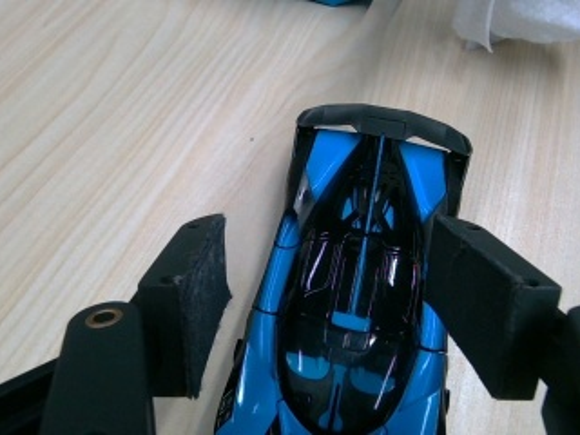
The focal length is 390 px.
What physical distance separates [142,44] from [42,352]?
0.174 meters

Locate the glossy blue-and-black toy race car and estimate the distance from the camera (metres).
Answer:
(354, 299), 0.122 metres

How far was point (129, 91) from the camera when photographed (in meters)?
0.211

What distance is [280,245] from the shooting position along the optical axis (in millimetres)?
140

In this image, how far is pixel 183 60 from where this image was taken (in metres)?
0.222

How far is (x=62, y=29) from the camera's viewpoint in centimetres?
23.8

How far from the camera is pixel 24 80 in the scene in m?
0.217

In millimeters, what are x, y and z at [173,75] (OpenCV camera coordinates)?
(-65, -79, 216)

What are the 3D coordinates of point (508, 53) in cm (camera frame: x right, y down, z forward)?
(12.4, -9.3, 22.0)

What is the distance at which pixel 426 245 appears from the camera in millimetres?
136

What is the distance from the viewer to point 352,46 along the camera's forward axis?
0.738ft

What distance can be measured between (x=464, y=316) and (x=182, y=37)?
22.2 cm

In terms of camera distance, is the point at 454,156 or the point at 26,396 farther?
the point at 454,156

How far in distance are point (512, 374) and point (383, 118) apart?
110mm

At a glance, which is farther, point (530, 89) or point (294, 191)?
point (530, 89)

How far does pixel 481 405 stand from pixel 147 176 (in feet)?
0.542

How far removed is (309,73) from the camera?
0.705 ft
